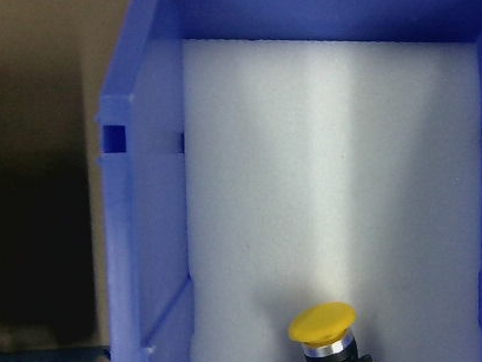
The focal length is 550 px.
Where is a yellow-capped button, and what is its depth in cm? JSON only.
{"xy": [323, 324], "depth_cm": 30.0}
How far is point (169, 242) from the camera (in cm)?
26.6
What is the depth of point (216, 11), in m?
0.29
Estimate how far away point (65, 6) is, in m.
0.33
